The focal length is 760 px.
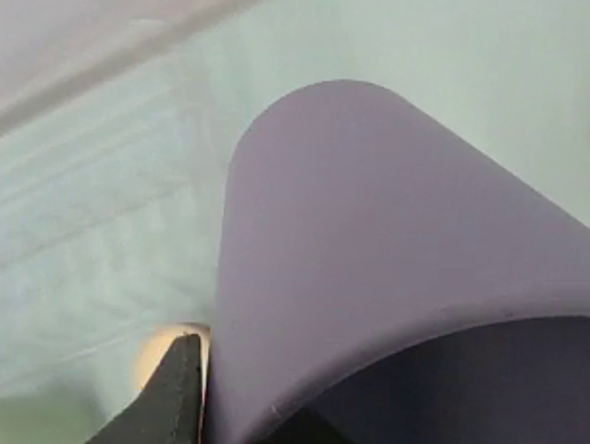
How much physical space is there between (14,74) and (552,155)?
0.48 m

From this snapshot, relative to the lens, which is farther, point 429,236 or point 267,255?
point 267,255

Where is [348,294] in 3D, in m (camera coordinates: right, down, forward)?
(0.007, 0.010, 0.102)

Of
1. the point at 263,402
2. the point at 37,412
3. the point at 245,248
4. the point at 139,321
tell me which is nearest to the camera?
the point at 263,402

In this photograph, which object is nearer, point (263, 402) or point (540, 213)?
point (263, 402)

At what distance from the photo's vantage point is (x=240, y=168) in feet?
0.65

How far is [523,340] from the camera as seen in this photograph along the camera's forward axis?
0.16 m

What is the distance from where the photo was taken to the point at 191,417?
0.10 meters

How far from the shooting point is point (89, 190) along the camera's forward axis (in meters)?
0.67

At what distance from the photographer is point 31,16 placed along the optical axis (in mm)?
637

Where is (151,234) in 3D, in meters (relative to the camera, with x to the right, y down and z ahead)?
(-0.121, 0.011, 0.628)

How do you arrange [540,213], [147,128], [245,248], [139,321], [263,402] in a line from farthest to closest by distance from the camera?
[147,128] > [139,321] > [245,248] > [540,213] > [263,402]

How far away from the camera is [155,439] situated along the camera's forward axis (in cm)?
9.2

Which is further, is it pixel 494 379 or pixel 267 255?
pixel 494 379

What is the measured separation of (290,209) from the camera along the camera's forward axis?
0.472ft

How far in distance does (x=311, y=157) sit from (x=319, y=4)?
1.589 feet

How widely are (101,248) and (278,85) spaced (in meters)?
0.20

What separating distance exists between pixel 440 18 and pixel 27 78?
383mm

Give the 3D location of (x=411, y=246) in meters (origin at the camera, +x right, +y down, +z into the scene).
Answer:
(0.016, 0.004, 0.108)

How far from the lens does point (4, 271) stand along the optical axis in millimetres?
681

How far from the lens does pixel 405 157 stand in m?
0.15
